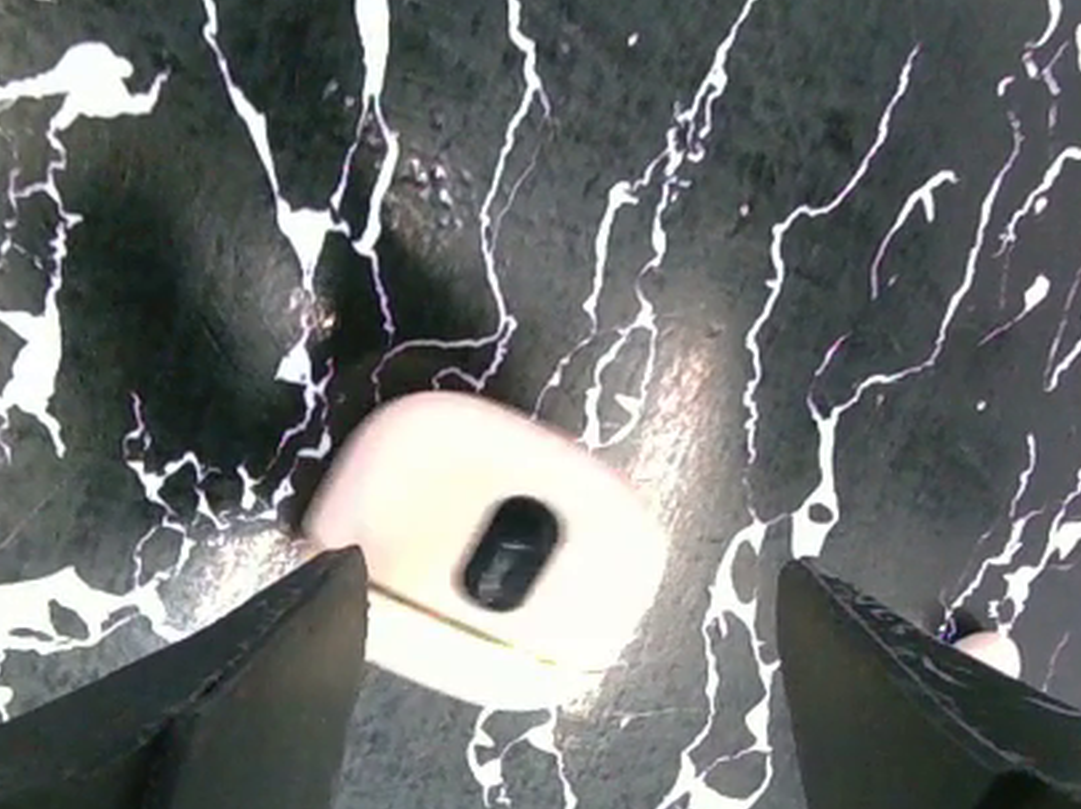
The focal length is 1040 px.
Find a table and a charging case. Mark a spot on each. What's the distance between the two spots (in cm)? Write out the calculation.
Table: at (1058, 54), depth: about 20.0 cm
Charging case: at (485, 560), depth: about 15.4 cm
Gap in the image plane: about 14.1 cm
Depth gap = 20.0 - 15.4 = 4.6 cm
Total distance = sqrt(gap in the image plane^2 + depth gap^2) = sqrt(14.1^2 + 4.6^2) = 14.8 cm
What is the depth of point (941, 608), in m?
0.236
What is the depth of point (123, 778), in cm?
7.1
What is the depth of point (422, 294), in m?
0.165
